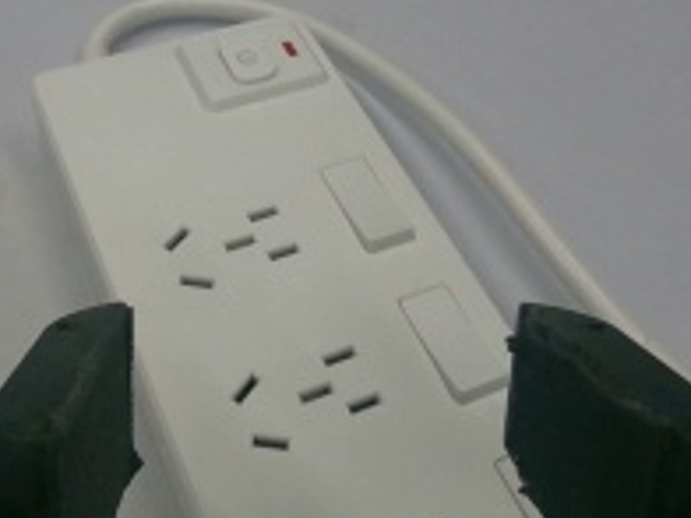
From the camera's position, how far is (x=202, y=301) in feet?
0.592

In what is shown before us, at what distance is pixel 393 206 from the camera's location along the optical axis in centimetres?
20.2

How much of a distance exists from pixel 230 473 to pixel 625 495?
0.317 ft

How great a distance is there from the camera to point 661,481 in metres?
0.074

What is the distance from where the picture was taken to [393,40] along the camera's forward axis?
28.0 cm

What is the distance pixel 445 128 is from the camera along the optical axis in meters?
0.228

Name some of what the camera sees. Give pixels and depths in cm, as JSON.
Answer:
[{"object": "main switch", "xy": [248, 65], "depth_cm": 22.3}, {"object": "strip", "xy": [301, 350], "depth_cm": 17.6}, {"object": "rocker switches", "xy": [449, 340], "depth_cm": 18.3}]

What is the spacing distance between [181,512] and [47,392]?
112 millimetres

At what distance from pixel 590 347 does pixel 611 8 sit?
249 millimetres

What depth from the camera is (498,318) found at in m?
0.190

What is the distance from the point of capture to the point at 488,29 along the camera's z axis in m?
0.290

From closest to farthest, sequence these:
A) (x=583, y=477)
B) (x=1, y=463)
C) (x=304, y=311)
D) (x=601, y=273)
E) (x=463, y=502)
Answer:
(x=1, y=463), (x=583, y=477), (x=463, y=502), (x=304, y=311), (x=601, y=273)

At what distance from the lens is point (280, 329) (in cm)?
17.9

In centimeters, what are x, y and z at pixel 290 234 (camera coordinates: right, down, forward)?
(-1.4, -0.6, 19.5)

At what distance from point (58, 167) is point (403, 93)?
0.342ft

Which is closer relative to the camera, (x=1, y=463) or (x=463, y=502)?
(x=1, y=463)

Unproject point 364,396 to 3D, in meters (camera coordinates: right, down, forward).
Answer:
(0.004, 0.031, 0.172)

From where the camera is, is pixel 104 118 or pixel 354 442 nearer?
pixel 354 442
